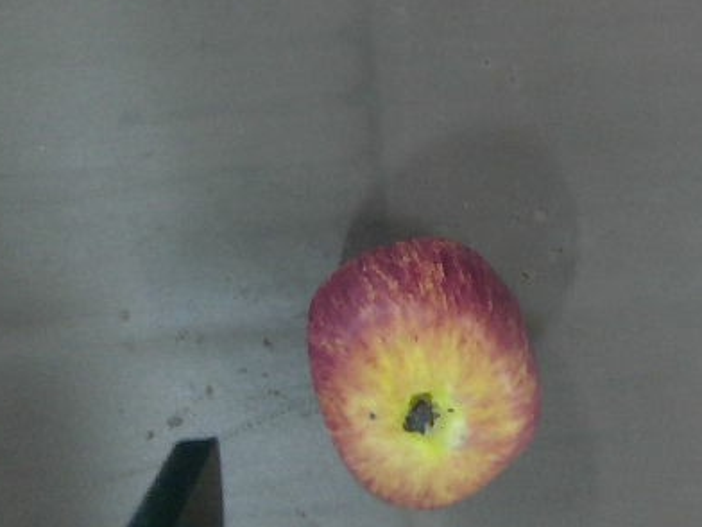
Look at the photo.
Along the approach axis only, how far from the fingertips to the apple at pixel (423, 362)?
4.9 cm

